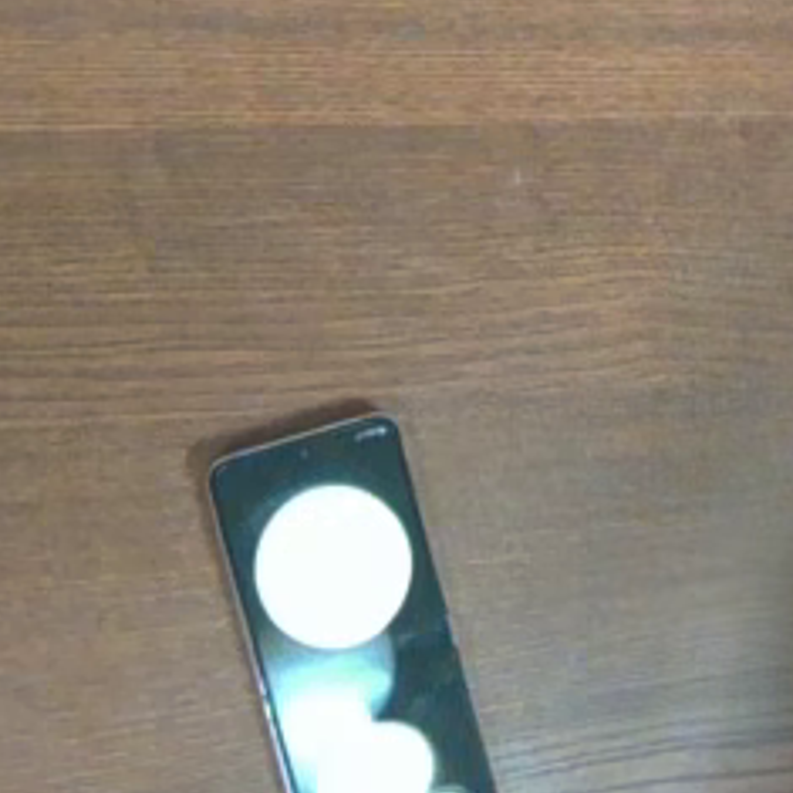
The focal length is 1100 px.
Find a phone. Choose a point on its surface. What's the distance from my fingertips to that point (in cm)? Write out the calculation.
Where the fingertips would meet: at (362, 660), depth ≈ 9.5 cm
Phone: at (383, 757), depth ≈ 38.6 cm
Forward = object depth − fingertip depth = 38.6 − 9.5 = 29.1 cm
Right of the fingertips ≈ 0.4 cm
Down from the fingertips ≈ 13.8 cm
Total distance = √(forward² + right² + down²) = √(29.1² + 0.4² + 13.8²) = 32.2 cm
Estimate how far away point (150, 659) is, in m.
0.375
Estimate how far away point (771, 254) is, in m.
0.454
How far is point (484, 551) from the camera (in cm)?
40.9
